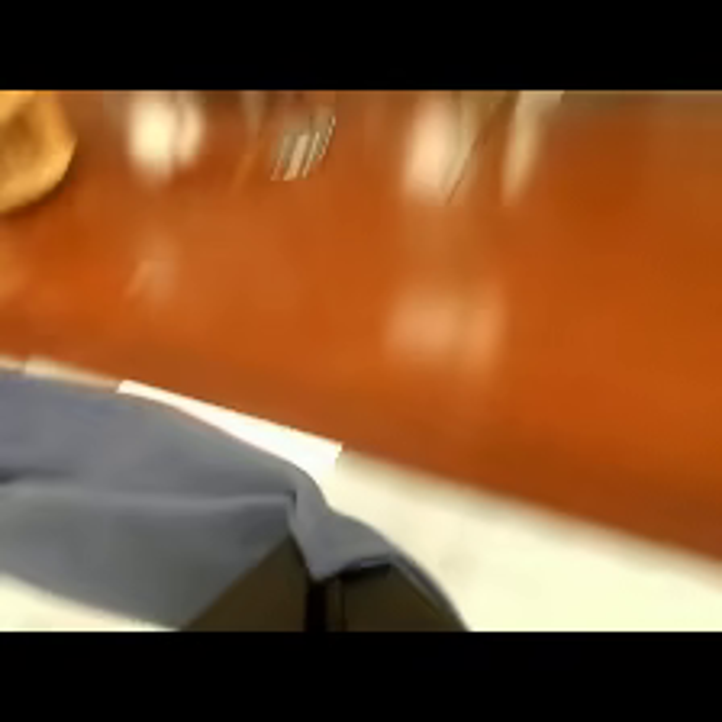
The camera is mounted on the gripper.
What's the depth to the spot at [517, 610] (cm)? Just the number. 71.5
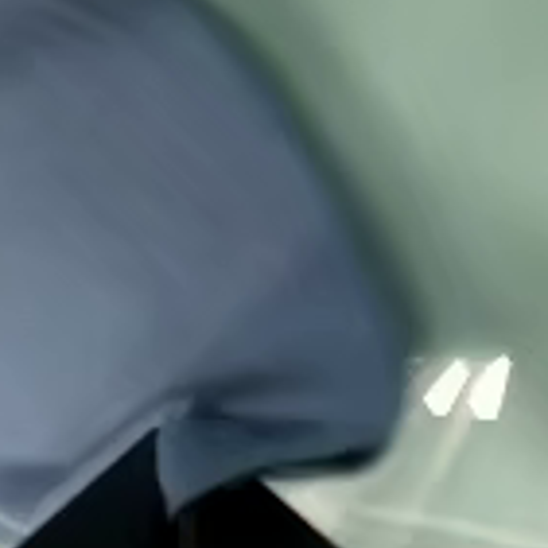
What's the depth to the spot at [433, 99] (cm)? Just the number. 13.3
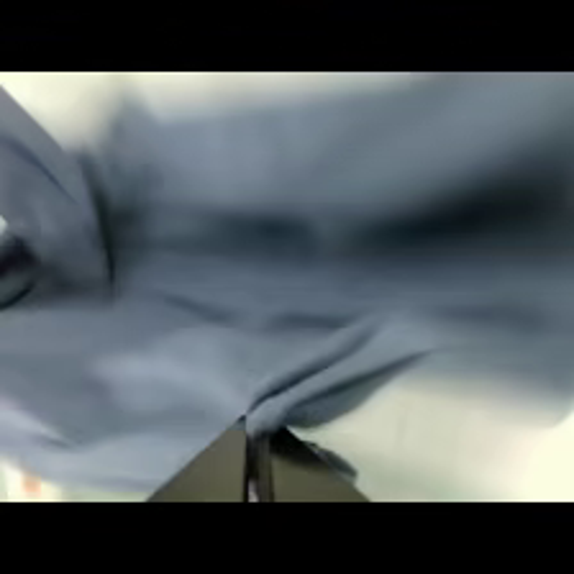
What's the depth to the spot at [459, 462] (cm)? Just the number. 31.3
